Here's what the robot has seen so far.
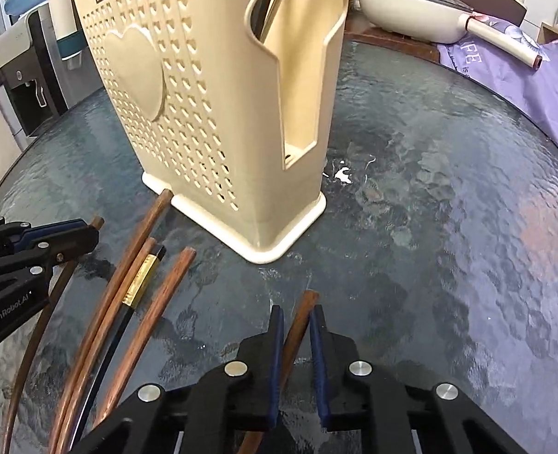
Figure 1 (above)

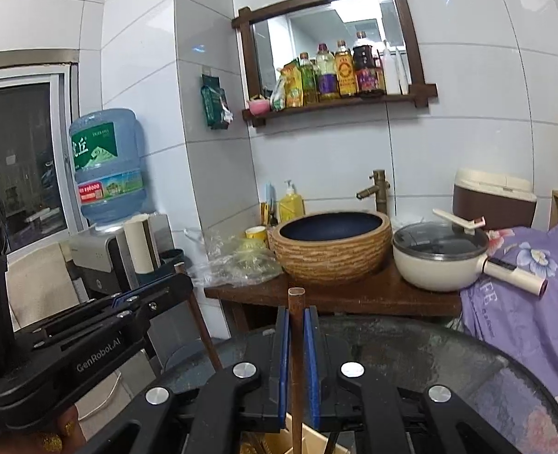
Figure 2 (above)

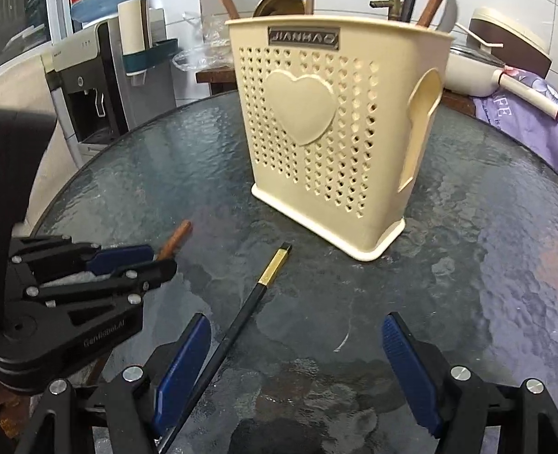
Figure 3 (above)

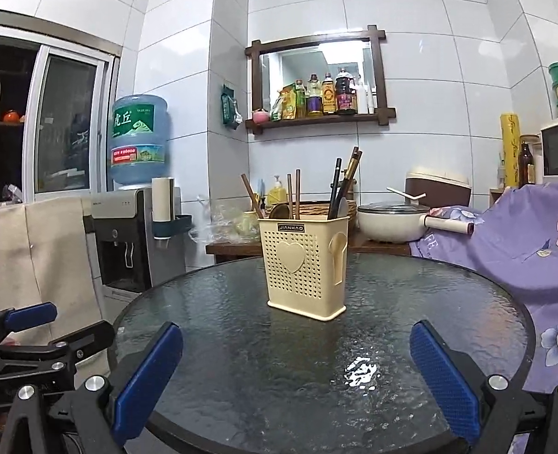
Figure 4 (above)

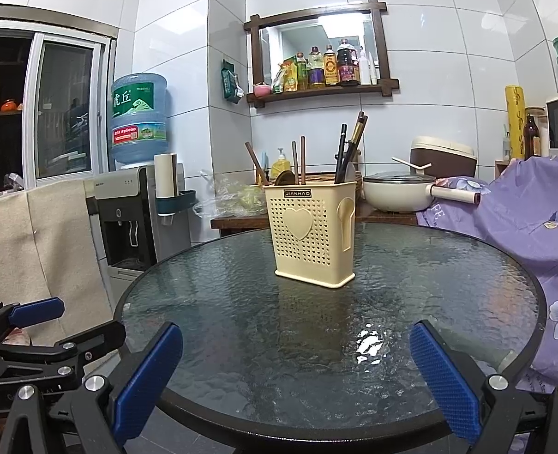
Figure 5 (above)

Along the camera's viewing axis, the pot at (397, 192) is 0.897 metres out.
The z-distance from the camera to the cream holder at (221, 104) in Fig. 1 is 0.081 metres.
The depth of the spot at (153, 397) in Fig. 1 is 0.060 metres.
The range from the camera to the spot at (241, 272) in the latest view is 0.534 metres.
